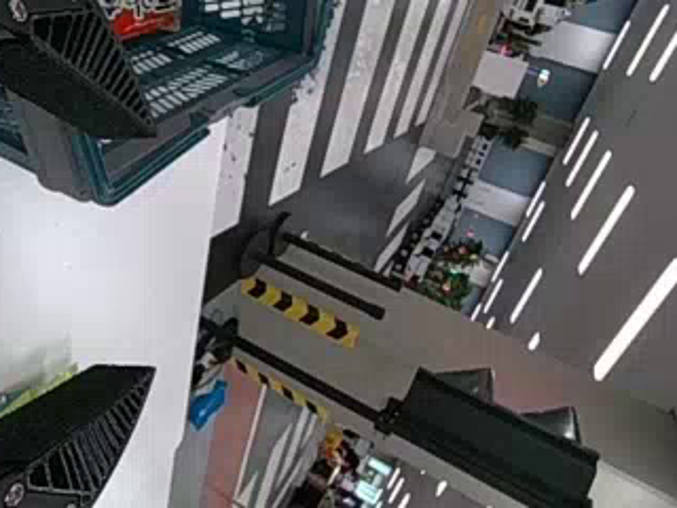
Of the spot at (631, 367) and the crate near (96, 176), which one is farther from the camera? Checking the crate near (96, 176) against the spot at (631, 367), the farther from the camera turns out to be the spot at (631, 367).
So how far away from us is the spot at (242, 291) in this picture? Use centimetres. The spot at (242, 291) is at a depth of 290 centimetres.
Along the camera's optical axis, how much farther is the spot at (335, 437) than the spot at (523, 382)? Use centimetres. Compared with the spot at (523, 382), the spot at (335, 437) is farther from the lens by 778 centimetres.
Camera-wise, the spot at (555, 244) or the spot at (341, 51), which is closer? Of the spot at (555, 244) and the spot at (341, 51), the lower depth value goes to the spot at (341, 51).
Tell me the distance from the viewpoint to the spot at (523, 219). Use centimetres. The camera's distance to the spot at (523, 219) comes out to 1481 centimetres.
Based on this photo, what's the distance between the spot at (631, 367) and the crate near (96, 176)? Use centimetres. The actual distance between the spot at (631, 367) and the crate near (96, 176) is close to 428 centimetres.
